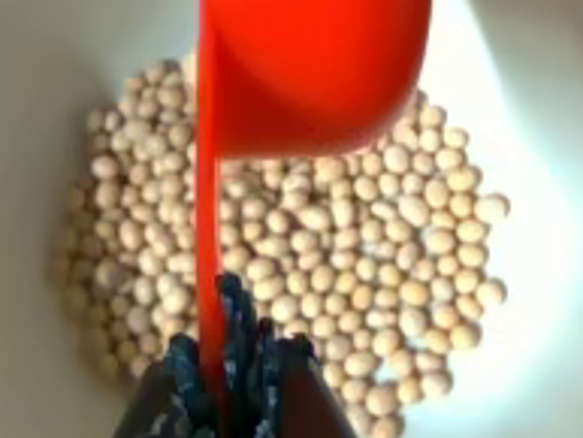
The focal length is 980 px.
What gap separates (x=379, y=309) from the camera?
10.17 inches

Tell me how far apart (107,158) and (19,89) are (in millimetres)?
34

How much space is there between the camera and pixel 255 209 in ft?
0.87

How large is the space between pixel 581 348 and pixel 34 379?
126 mm

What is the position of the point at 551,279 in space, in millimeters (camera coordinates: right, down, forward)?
(61, 13, 243)

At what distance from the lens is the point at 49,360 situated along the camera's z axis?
0.25 meters

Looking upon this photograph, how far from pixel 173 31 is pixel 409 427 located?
0.12 meters

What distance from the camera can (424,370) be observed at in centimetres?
25.4

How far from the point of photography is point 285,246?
0.26m

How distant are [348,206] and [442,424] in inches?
2.28

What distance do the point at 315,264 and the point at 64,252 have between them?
67 mm

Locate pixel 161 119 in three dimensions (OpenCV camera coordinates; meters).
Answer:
(-0.037, -0.028, 0.272)

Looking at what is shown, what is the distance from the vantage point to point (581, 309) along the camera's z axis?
224 mm

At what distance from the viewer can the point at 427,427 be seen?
249 mm

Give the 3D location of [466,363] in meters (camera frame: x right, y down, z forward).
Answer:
(0.042, 0.035, 0.254)

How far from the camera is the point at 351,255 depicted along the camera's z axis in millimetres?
261

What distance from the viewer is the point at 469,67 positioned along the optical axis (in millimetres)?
247

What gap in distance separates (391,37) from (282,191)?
155mm
